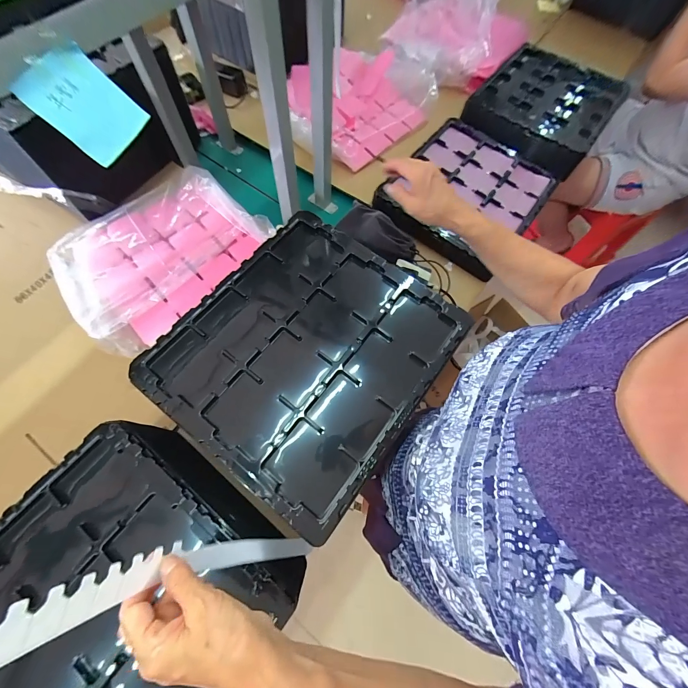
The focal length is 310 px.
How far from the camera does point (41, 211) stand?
0.706m

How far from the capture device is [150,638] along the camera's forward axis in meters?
0.234

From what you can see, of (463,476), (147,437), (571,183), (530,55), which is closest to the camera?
(463,476)

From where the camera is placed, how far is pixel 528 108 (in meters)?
0.804

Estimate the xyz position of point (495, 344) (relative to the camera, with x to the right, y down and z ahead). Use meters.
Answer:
(0.157, 0.000, 0.321)

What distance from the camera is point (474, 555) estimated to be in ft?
0.701

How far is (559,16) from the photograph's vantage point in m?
1.024

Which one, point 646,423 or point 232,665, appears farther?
point 232,665

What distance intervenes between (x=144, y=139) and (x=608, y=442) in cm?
98.9

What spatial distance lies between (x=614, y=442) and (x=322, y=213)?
2.394 ft

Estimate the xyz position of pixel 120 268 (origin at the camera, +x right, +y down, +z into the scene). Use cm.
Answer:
(-44.9, -15.2, 62.3)

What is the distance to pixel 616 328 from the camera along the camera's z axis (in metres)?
0.205

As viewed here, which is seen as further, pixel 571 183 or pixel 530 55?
pixel 571 183

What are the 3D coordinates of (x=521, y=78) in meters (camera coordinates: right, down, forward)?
(0.475, -0.712, 0.833)

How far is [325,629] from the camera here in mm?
1063

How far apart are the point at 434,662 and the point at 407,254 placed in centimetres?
129.5

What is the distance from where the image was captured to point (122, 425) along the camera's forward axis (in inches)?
16.63

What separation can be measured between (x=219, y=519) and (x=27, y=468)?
39.7 cm

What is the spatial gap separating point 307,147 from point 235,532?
0.826 meters

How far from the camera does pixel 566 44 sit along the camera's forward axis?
38.02 inches

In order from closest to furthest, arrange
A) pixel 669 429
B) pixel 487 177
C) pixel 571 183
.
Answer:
pixel 669 429
pixel 487 177
pixel 571 183

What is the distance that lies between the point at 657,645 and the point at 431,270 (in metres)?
0.605

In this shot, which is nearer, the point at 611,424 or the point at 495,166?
the point at 611,424
